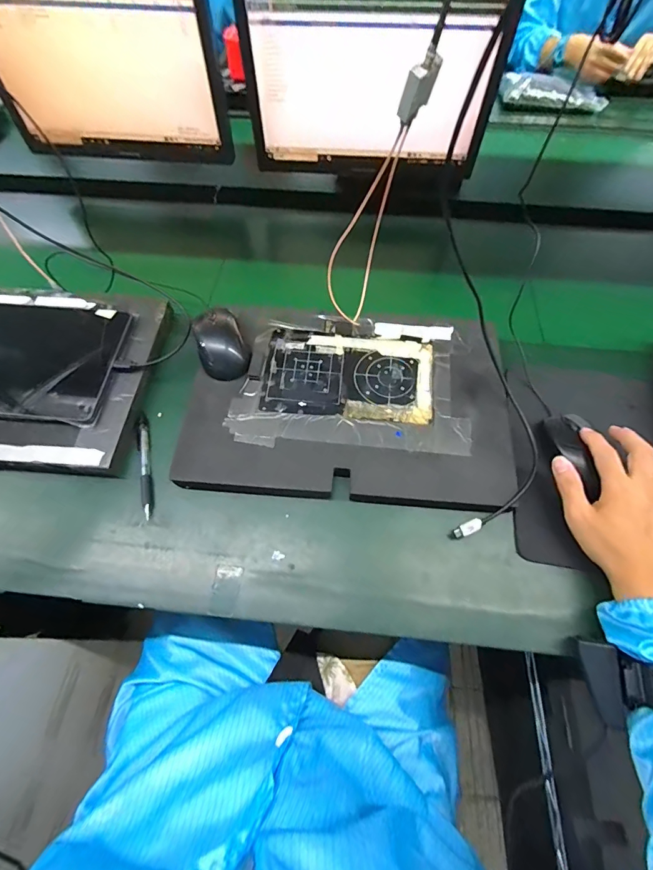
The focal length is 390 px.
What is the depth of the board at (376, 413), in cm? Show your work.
Edges: (186, 408), (536, 443)
Physical size across the line of sight ≈ 44.5 cm
Size in the image = √((536 − 186)² + (443 − 408)²) = 352 px
Depth = focal length × physical size ÷ size in the image = 390 × 44.5 ÷ 352 = 49.3 cm
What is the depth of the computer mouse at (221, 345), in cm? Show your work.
Edges: (208, 310), (235, 380)
Physical size across the line of sight ≈ 9.8 cm
Size in the image = √((235 − 208)² + (380 − 310)²) = 75 px
Depth = focal length × physical size ÷ size in the image = 390 × 9.8 ÷ 75 = 51.0 cm
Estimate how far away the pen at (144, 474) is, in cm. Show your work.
Edges: (142, 414), (149, 521)
Physical size across the line of sight ≈ 12.9 cm
Size in the image = √((149 − 142)² + (521 − 414)²) = 107 px
Depth = focal length × physical size ÷ size in the image = 390 × 12.9 ÷ 107 = 47.0 cm
